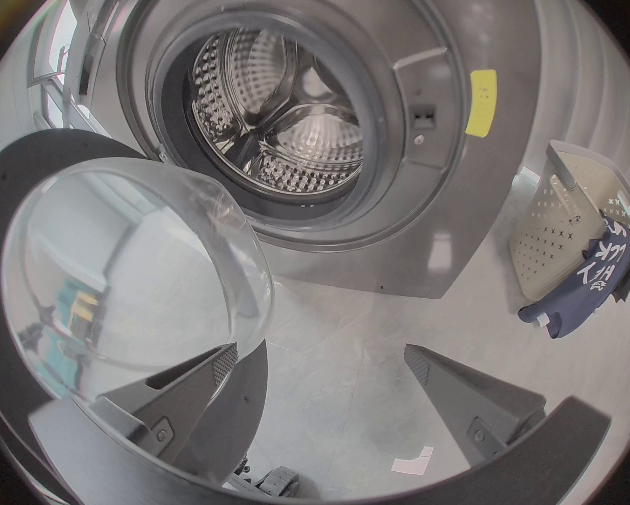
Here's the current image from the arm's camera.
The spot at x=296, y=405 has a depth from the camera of 42.6 centimeters.
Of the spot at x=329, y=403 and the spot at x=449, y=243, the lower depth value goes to the spot at x=449, y=243.
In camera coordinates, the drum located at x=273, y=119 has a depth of 43.7 centimeters.
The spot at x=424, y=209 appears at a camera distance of 19.8 centimeters.
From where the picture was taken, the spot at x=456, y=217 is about 18.5 centimeters away.
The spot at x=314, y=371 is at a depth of 46.5 centimeters.
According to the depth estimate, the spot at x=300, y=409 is 41.6 centimeters from the camera.
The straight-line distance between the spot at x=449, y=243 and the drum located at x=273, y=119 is 51.8 centimeters.
